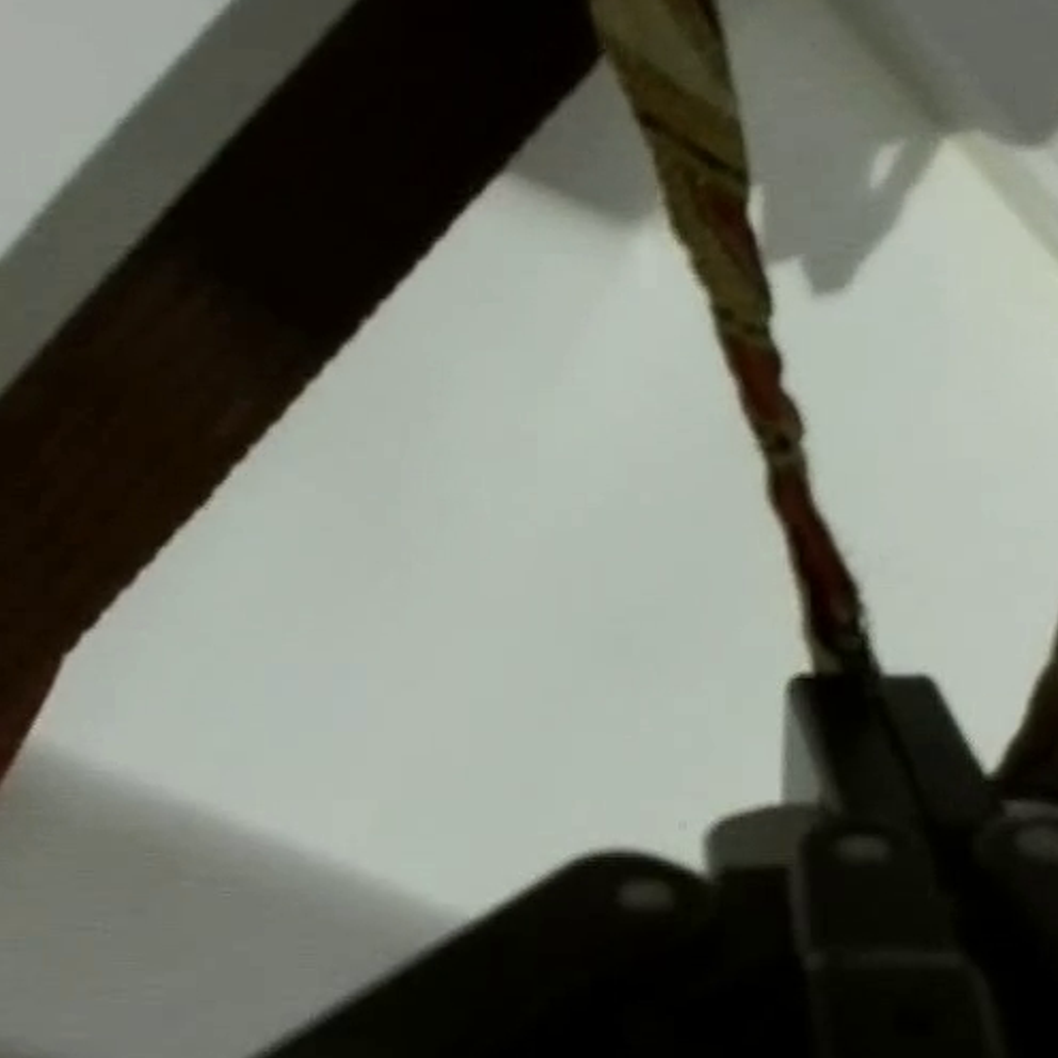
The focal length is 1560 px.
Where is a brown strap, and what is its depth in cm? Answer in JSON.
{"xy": [92, 457], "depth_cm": 18.2}
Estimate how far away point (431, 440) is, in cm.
24.7
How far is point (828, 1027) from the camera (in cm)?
9.7
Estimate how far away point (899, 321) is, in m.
0.284
